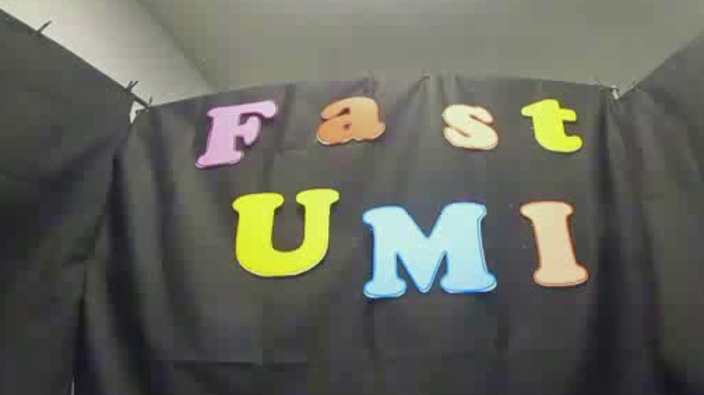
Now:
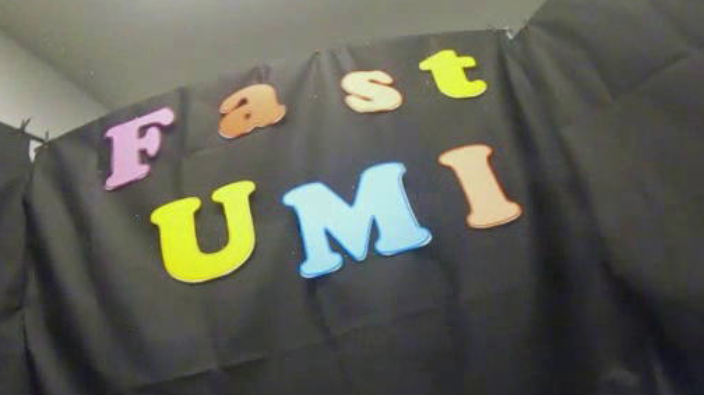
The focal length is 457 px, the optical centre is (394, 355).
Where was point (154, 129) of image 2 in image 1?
[255, 118]
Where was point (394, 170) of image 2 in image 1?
[475, 211]
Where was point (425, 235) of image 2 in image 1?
[490, 281]
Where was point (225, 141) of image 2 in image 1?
[320, 146]
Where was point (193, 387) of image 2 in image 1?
[232, 376]
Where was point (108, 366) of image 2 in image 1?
[155, 337]
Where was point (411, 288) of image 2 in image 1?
[465, 329]
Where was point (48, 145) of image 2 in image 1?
[149, 110]
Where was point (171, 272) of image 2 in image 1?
[240, 260]
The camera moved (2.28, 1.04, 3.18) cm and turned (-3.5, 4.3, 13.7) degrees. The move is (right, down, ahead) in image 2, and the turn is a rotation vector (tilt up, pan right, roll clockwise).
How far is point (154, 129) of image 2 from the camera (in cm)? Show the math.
In image 1: (255, 118)
Lens distortion: too large to triangulate
Depth: about 114.5 cm
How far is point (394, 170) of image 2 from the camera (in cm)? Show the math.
In image 1: (475, 211)
Lens distortion: too large to triangulate
Depth: about 119.9 cm
